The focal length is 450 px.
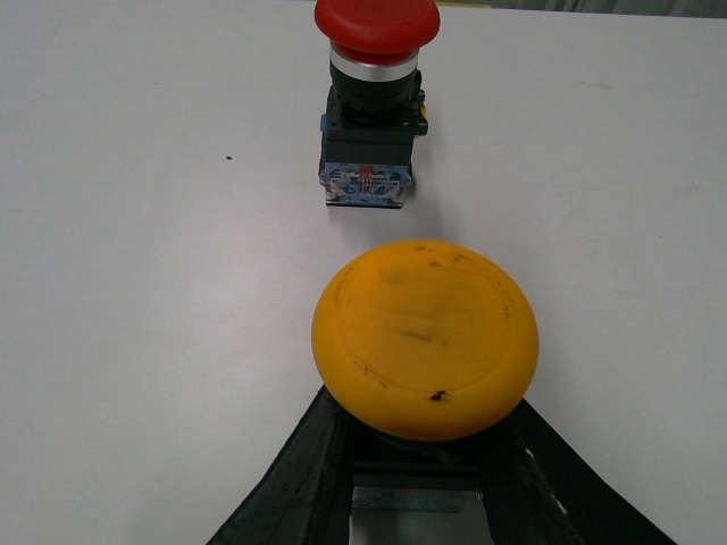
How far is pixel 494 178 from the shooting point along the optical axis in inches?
7.81

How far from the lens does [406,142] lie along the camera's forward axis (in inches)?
6.17

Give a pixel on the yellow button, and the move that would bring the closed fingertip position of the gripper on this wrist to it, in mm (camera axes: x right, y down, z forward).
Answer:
(424, 337), offset (1, -13, -30)

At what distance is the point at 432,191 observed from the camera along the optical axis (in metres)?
0.192

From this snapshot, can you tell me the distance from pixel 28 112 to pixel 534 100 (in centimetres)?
24.2

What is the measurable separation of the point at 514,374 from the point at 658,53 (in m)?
0.285

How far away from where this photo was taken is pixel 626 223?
190mm

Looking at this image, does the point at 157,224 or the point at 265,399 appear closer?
the point at 265,399

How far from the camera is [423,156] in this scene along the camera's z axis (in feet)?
0.667

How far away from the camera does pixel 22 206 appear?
17.5 centimetres

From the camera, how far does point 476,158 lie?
0.672ft

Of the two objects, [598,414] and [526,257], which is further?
[526,257]

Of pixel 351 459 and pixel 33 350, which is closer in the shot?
pixel 351 459

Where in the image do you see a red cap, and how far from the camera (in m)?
(376, 23), 0.127 m

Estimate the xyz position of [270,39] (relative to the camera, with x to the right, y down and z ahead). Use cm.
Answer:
(-5.1, -13.1, 24.6)

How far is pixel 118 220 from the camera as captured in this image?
0.569 feet

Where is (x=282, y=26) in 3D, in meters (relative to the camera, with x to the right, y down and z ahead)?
(-0.047, -0.142, 0.254)

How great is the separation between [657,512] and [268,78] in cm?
23.6

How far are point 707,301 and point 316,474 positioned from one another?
0.572ft
